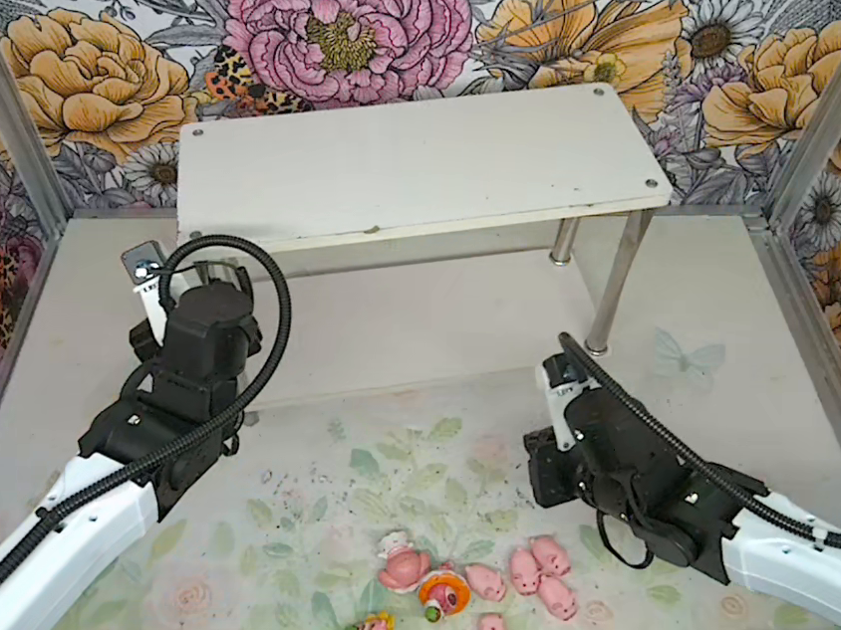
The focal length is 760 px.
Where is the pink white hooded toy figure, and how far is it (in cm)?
(404, 568), 84.0 cm
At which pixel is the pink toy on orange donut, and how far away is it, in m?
(441, 594), 0.814 m
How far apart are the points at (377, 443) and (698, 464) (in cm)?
49.3
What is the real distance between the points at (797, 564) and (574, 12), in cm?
73.3
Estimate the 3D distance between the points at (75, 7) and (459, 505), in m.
0.802
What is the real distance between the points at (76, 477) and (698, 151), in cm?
103.3
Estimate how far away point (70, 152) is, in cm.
116.9
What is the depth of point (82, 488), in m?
0.502
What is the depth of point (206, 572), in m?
0.867
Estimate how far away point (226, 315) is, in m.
0.582
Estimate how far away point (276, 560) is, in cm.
87.5
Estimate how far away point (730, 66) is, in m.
1.075
